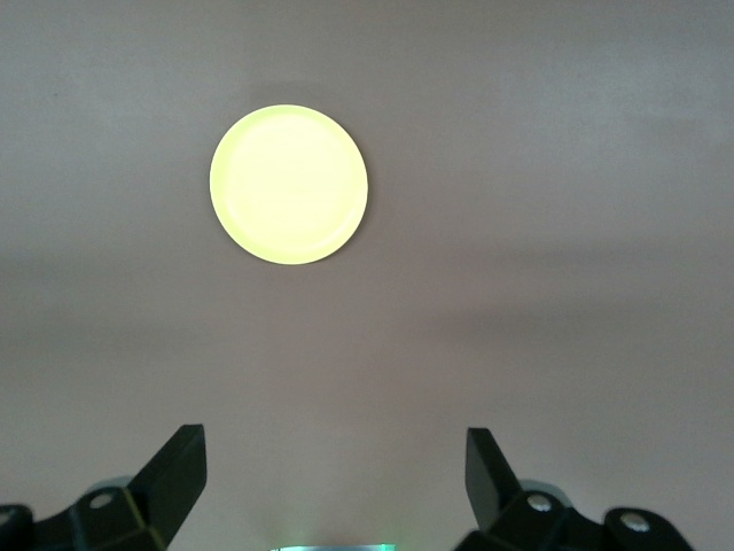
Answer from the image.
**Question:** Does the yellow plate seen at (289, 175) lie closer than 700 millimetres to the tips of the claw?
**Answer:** Yes

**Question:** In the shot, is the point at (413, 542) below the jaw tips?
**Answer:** Yes

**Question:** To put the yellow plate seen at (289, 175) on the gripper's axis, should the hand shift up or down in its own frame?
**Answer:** Up

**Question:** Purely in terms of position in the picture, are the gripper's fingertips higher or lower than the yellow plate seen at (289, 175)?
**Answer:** Lower

